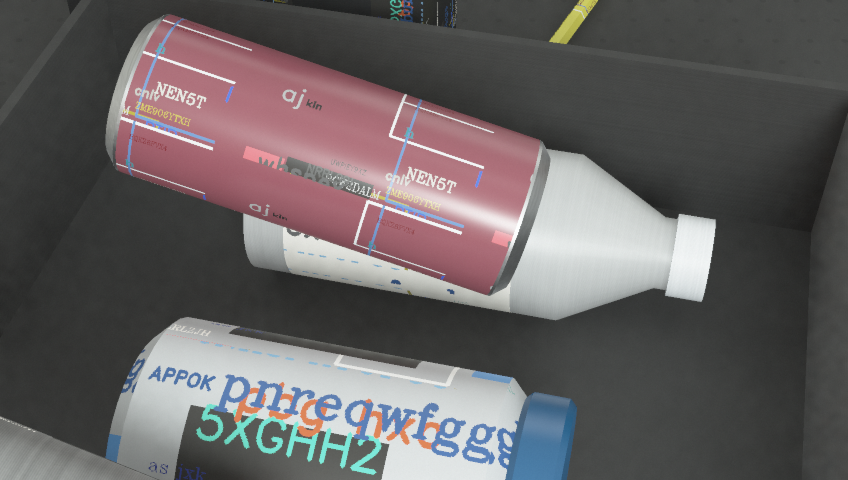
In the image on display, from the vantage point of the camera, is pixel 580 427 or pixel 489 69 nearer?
pixel 580 427

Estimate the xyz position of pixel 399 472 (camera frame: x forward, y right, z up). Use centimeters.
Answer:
(34.6, -0.7, -6.4)

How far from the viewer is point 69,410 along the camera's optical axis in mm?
447

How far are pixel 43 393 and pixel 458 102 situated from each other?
193 millimetres

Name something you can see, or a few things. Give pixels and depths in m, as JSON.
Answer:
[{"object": "can", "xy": [326, 154], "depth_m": 0.382}]

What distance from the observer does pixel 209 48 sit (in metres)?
0.39

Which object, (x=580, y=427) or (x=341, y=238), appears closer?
(x=341, y=238)

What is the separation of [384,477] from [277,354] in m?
0.05

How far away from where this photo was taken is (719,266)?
1.625 feet

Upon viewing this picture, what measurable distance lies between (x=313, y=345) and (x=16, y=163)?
0.15m

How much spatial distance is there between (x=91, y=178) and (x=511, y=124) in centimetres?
17.5

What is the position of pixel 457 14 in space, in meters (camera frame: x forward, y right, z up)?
(0.618, 0.016, 0.110)

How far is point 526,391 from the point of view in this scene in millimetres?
453

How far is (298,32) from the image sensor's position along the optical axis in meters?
0.50

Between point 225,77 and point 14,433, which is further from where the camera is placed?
point 225,77

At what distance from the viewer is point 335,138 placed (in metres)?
0.38

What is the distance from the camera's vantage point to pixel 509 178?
0.39 metres

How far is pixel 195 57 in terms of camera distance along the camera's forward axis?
1.265 ft
